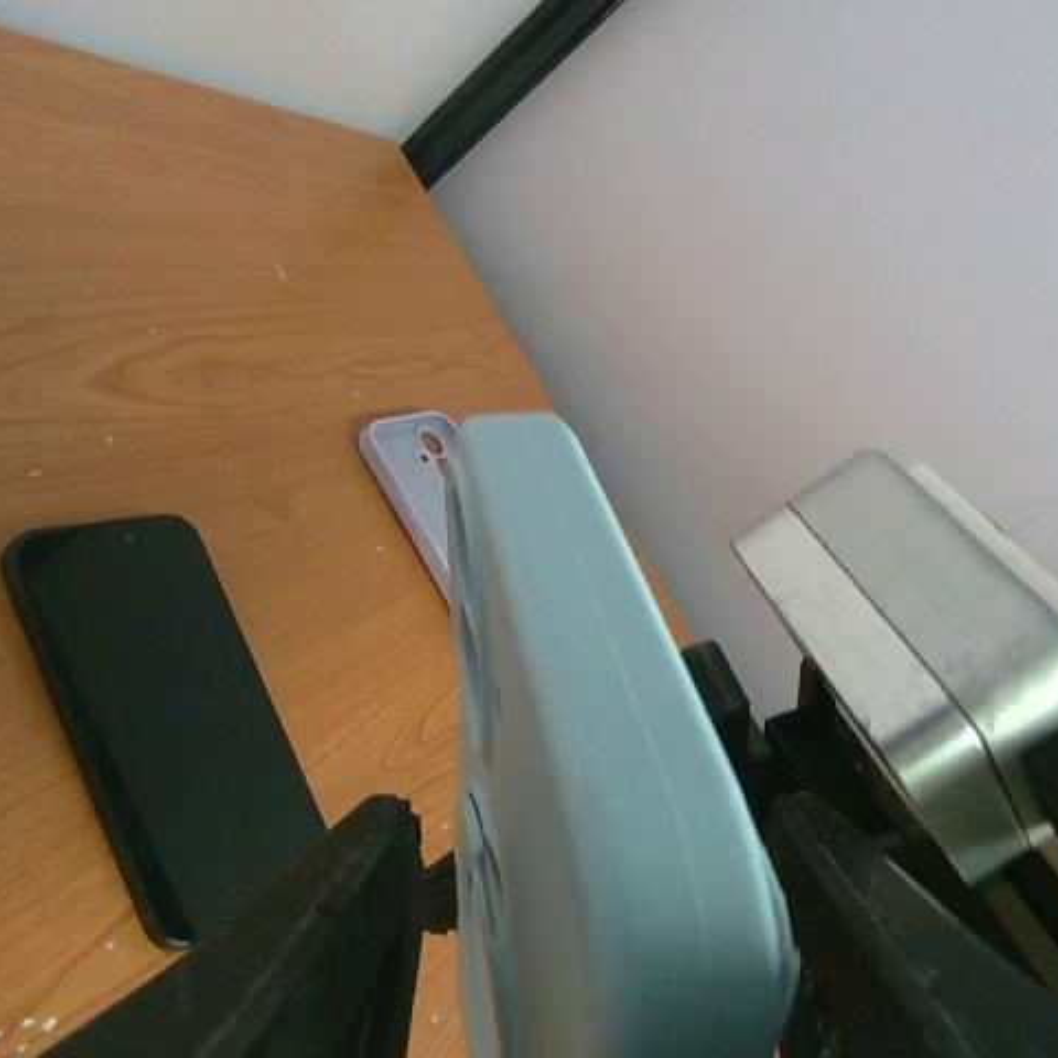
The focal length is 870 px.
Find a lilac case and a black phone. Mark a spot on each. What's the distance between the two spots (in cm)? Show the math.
Lilac case: at (404, 450), depth ≈ 47.4 cm
Black phone: at (184, 754), depth ≈ 29.3 cm
Difference across the image ≈ 12.7 cm
Depth difference = 47.4 - 29.3 = 18.1 cm
Total distance = √(difference across the image² + depth difference²) = √(12.7² + 18.1²) = 22.1 cm
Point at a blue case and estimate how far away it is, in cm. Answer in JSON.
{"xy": [620, 904], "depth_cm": 6.1}
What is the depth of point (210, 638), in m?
0.322
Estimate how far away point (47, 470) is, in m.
0.311
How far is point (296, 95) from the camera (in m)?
0.570
